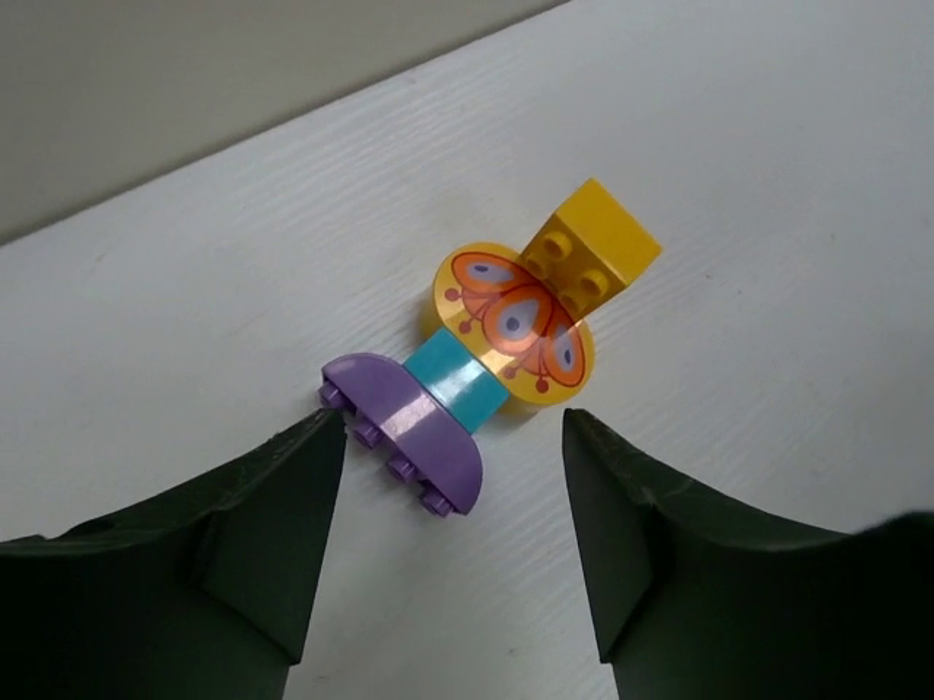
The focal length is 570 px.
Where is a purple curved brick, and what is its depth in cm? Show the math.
Location: (374, 382)
Opposite edges: (337, 358), (481, 484)
Size in pixels = sqrt((481 - 337)^2 + (484 - 358)^2) = 191 px
True size ≈ 5.8 cm
Depth = focal length * true size / size in pixels = 570 * 5.8 / 191 = 17.3 cm
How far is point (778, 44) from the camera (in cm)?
28.9
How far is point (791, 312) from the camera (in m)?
0.26
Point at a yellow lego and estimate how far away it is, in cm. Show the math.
Location: (591, 248)
Opposite edges: (551, 289), (627, 213)
Size in pixels = sqrt((627 - 551)^2 + (289 - 213)^2) = 107 px
True size ≈ 3.3 cm
Depth = focal length * true size / size in pixels = 570 * 3.3 / 107 = 17.6 cm
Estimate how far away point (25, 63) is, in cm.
14.5
